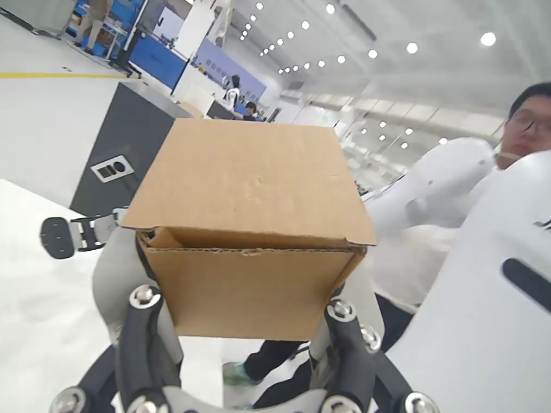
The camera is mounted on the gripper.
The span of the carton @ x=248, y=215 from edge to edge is 8.4 cm.
